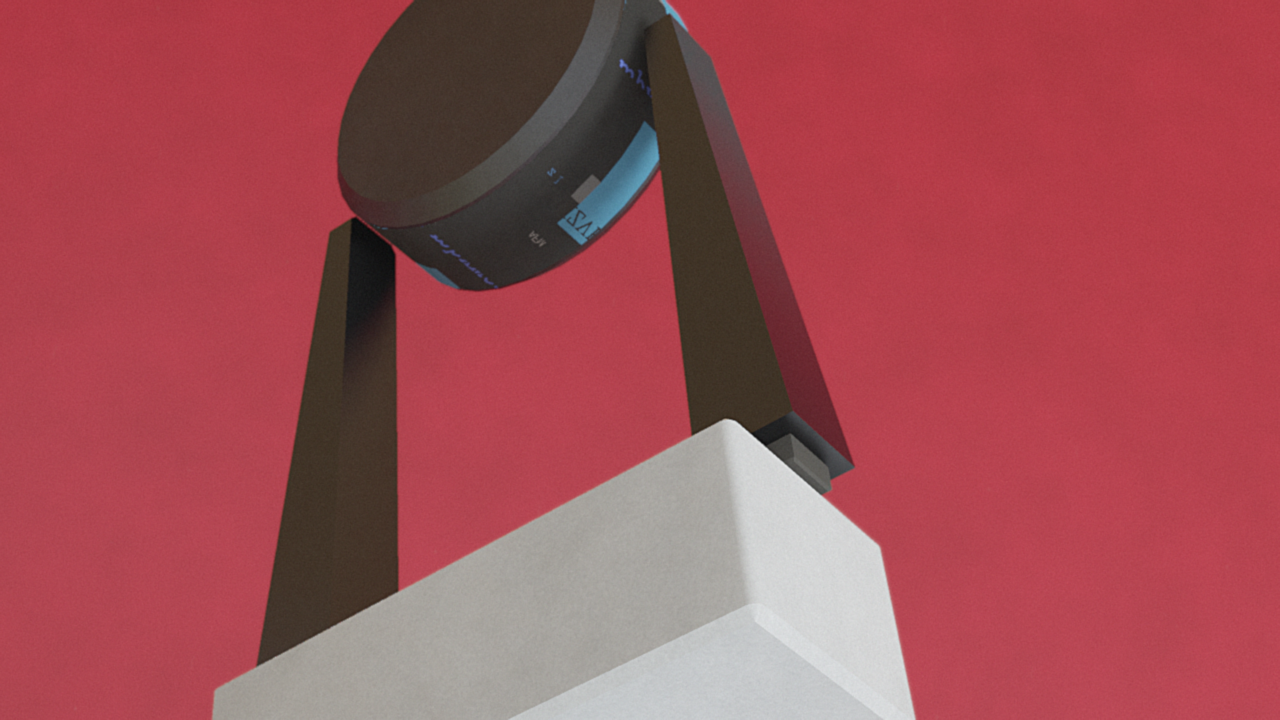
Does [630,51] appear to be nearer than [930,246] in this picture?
Yes

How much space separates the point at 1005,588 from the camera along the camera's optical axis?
1159 millimetres

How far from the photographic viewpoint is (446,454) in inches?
45.53

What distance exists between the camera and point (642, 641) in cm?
28.7

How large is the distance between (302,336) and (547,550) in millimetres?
895

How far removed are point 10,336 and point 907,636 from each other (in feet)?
1.903

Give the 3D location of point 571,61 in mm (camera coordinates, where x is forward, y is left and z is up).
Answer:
(398, 15, 63)

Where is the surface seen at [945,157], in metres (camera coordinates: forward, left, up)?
(1.311, -0.213, 0.141)

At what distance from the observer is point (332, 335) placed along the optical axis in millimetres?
416

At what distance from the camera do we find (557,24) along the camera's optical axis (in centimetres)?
40.9

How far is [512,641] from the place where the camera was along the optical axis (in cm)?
30.5

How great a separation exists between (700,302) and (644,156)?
0.246ft

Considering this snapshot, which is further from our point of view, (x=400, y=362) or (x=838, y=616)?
(x=400, y=362)

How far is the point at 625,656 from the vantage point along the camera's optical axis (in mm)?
288

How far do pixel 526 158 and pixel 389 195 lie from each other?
0.037 metres

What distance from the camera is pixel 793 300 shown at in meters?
0.355
